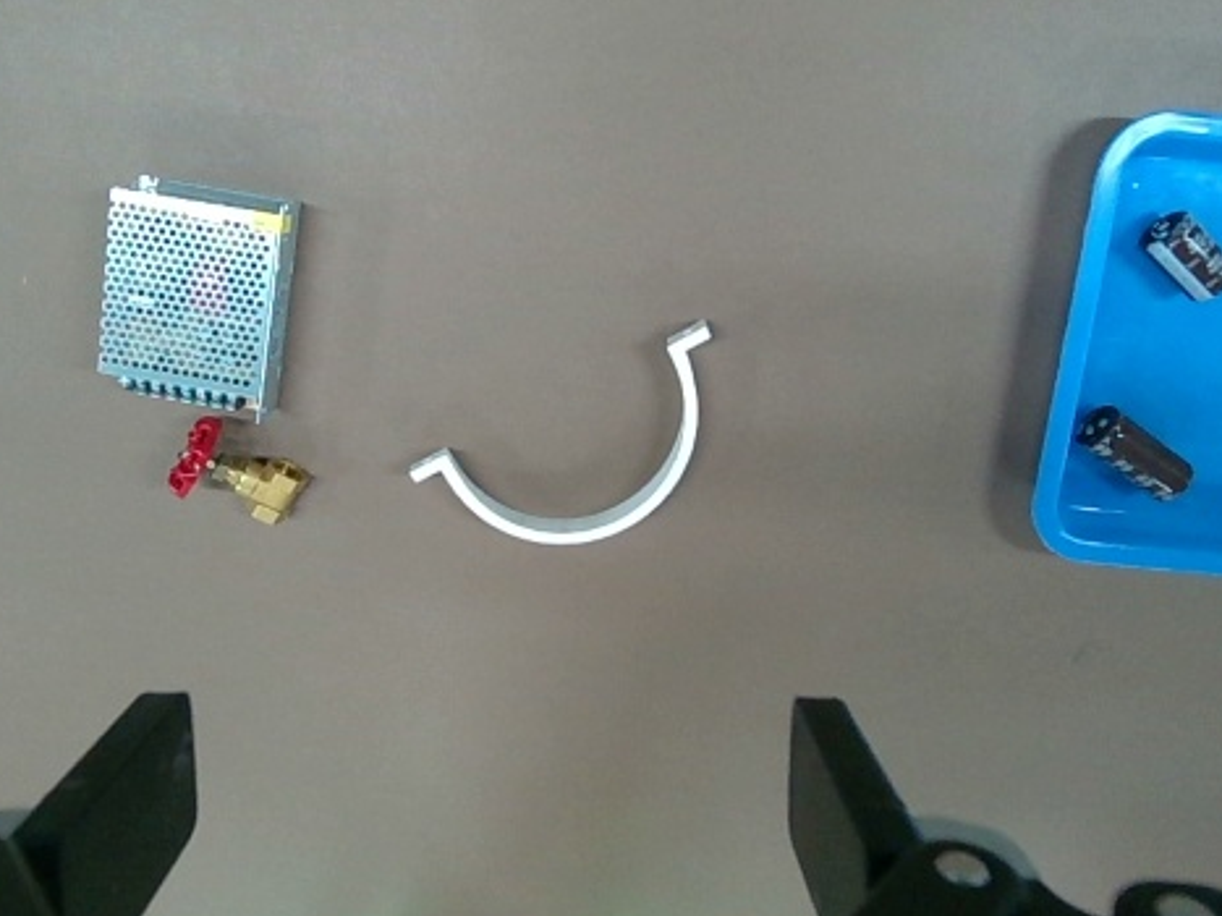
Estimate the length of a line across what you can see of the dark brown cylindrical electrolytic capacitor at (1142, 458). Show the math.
True span ≈ 6.7 cm
Edge pixels: (1086, 417), (1183, 488)
Span in the image = √((1183 - 1086)² + (488 - 417)²) = 120 px
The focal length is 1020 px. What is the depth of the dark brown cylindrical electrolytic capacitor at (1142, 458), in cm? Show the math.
Distance = focal length × true span / span in the image = 1020 × 6.7 / 120 = 57.0 cm
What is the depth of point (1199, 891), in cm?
9.9
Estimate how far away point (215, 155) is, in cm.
60.0
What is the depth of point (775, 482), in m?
0.631
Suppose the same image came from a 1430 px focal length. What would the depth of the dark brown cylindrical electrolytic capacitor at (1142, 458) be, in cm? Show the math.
Distance = focal length × true span / span in the image = 1430 × 6.7 / 120 = 79.8 cm
